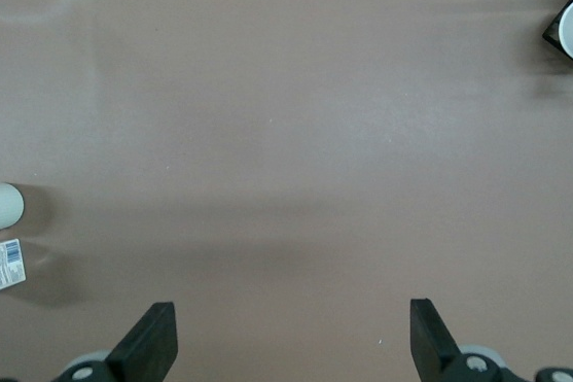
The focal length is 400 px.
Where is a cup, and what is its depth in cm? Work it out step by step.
Location: (1, 207)
Edges: (7, 183), (7, 228)
Size in pixels = 228 - 183 = 45 px
True size: about 7.2 cm
Depth = focal length * true size / size in pixels = 400 * 7.2 / 45 = 64.0 cm
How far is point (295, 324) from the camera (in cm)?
64.7
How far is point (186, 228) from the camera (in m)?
0.651
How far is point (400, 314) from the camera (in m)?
0.638
